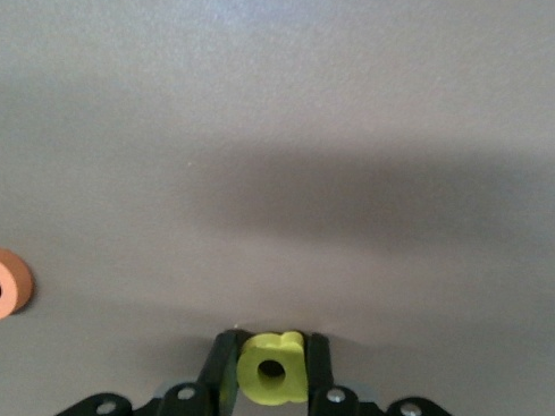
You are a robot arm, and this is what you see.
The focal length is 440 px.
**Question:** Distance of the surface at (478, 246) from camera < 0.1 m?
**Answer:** no

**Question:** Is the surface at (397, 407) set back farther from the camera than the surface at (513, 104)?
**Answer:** no

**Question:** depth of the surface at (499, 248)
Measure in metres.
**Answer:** 0.144 m

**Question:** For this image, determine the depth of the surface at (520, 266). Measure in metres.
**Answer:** 0.145 m

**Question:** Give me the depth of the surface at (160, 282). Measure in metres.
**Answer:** 0.160 m

